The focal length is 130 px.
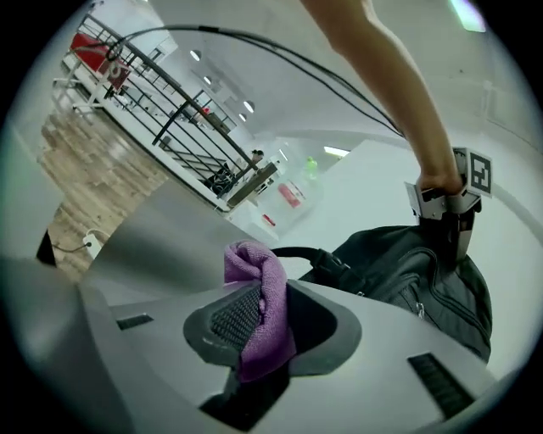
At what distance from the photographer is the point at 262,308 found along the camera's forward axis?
0.093m

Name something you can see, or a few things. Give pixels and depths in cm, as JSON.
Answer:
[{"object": "bunched purple cloth", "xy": [274, 309], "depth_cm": 9.1}]

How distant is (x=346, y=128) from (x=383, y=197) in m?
1.196

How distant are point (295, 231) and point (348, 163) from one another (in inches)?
31.24

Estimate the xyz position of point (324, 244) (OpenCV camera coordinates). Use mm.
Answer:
(310, 164, 747)

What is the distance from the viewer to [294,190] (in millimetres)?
777

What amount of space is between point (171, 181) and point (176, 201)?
4.53 inches

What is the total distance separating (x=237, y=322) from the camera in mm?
71

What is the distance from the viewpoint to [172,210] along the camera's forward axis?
36.5 centimetres

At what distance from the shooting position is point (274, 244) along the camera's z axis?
90.9 centimetres

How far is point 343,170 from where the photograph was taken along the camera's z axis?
39.49 inches

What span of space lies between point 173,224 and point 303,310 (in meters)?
0.425

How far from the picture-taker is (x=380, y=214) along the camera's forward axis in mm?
620

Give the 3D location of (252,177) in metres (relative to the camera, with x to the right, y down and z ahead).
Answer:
(-0.392, -0.730, 2.224)

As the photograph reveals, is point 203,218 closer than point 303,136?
Yes

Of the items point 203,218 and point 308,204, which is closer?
point 203,218

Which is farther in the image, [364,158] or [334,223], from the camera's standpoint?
[364,158]

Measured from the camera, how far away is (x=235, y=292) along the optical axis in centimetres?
7.9
